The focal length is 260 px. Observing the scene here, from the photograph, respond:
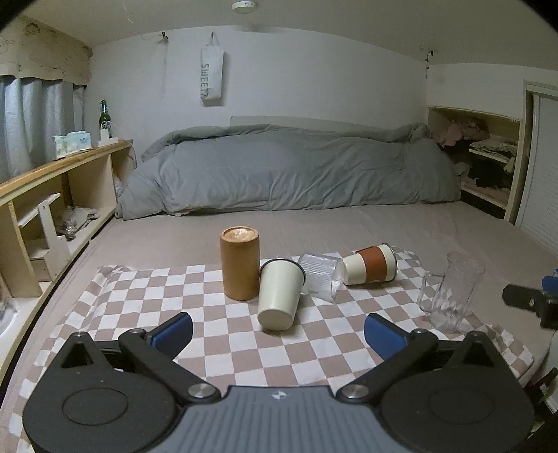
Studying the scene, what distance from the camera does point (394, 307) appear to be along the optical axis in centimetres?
45.1

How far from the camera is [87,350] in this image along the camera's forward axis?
0.07 metres

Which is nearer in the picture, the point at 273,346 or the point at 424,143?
the point at 273,346

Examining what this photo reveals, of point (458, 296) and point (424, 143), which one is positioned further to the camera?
point (424, 143)

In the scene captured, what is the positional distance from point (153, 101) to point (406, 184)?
1.43 metres

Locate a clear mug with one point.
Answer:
[450, 291]

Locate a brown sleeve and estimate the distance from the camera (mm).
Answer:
(370, 265), 483 mm

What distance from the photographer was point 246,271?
443 millimetres

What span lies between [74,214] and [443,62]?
224.6 centimetres

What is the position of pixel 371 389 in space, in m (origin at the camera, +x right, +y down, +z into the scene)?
(0.025, 0.037, 0.061)

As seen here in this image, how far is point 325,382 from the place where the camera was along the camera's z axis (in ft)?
1.03

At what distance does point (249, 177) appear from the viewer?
1073 mm

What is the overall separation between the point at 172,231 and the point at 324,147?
0.88m

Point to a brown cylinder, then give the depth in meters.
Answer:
(240, 263), 0.434 meters

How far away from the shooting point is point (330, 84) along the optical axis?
4.198 feet

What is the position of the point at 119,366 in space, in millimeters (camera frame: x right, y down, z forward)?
(-62, 44, 82)

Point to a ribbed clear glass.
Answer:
(323, 275)

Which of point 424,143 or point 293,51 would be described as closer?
point 293,51

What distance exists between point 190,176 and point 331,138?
79.4 centimetres

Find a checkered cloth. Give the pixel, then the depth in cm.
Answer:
(216, 335), 38.7 cm

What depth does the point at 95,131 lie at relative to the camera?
3.516 feet

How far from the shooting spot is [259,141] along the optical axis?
47.53 inches

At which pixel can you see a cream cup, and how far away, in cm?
(279, 294), 39.7 cm
